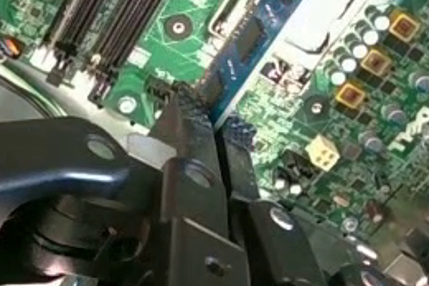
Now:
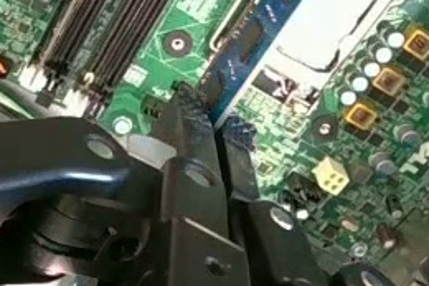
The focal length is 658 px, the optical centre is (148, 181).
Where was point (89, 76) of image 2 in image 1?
[96, 57]
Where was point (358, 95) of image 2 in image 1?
[348, 75]
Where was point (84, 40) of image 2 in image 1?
[92, 24]
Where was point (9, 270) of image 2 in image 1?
on the gripper
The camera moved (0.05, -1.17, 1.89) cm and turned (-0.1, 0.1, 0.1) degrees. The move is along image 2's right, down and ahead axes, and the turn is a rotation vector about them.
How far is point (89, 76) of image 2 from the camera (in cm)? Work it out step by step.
Same point in image 1: (96, 57)
Lens distortion: small
With the camera's turn undone = (96, 57) rotated by (0.1, -0.1, -0.1) degrees = (95, 56)
Parallax in y = 56 - 76 = -20 px
Pixels from centre = 56 - 181 = -125 px
Depth = (focal length * move down - pixels from centre * move ahead) / parallax = (658 * (-1.17) - (-125) * 1.89) / (-20) = (-769.86 - (-236.25)) / (-20) = -533.61 / (-20) = 26.7 cm
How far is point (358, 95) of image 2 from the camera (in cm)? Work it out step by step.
Same point in image 1: (348, 75)
Lens distortion: small
With the camera's turn undone = (348, 75) rotated by (0.1, -0.1, -0.1) degrees = (347, 74)
Parallax in y = 74 - 95 = -21 px
Pixels from centre = 74 - 181 = -107 px
Depth = (focal length * move down - pixels from centre * move ahead) / parallax = (658 * (-1.17) - (-107) * 1.89) / (-21) = (-769.86 - (-202.23)) / (-21) = -567.63 / (-21) = 27.0 cm
